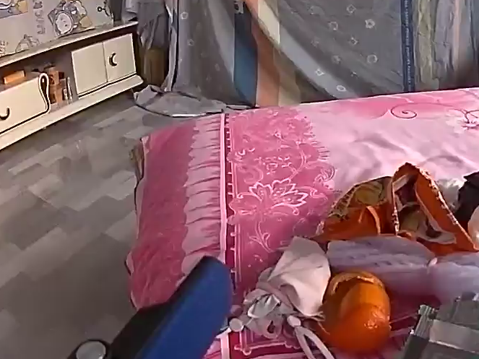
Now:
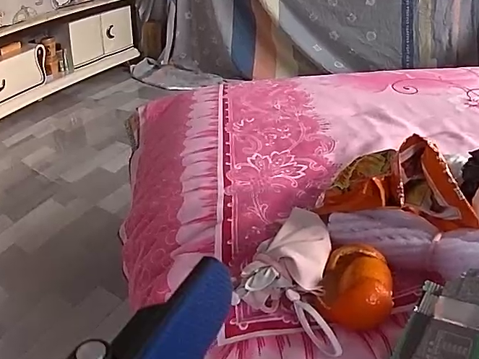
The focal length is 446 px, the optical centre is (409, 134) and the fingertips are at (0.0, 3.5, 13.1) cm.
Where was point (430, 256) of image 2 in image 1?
[427, 280]
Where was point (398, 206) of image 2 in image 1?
[394, 233]
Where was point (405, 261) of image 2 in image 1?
[403, 286]
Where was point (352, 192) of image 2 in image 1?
[350, 220]
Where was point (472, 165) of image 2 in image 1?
[468, 189]
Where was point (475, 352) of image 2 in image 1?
out of view
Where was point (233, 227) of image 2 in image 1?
[236, 256]
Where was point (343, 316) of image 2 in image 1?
[343, 340]
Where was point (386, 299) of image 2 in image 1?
[384, 323]
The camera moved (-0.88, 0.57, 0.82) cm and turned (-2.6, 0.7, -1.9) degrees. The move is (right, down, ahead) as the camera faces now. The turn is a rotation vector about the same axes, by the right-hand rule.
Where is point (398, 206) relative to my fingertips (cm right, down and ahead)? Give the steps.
Match in image 1: (394, 233)
Lens distortion: small
With the camera's turn undone = (394, 233) rotated by (2.6, -0.7, 1.9) degrees = (386, 211)
Disparity in x = 386 - 398 = -12 px
Pixels from centre = 386 - 409 = -23 px
Depth = (focal length · move right - pixels from centre · move ahead) / disparity = (446 · (-0.88) - (-23) · 0.82) / (-12) = (-392.48 - (-18.86)) / (-12) = -373.62 / (-12) = 31.1 cm
Right of the camera = (x - centre x) · depth / focal length = (398 - 409) · 31.1 / 446 = -0.8 cm
Down from the camera = (y - centre y) · depth / focal length = (206 - 134) · 31.1 / 446 = 5.0 cm
Offset = (right, down, depth) - fingertips = (-0.8, 5.0, 31.1) - (0.0, 3.5, 13.1) = (-0.8, 1.5, 18.0) cm
Between the fingers? no
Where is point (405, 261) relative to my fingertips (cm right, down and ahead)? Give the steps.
Match in image 1: (403, 286)
Lens distortion: too large to triangulate
Estimated depth ≈ 29.1 cm
Right of the camera ≈ -0.2 cm
Down from the camera ≈ 8.6 cm
Offset = (right, down, depth) - fingertips = (-0.2, 8.6, 29.1) - (0.0, 3.5, 13.1) = (-0.2, 5.1, 16.0) cm
Between the fingers? no
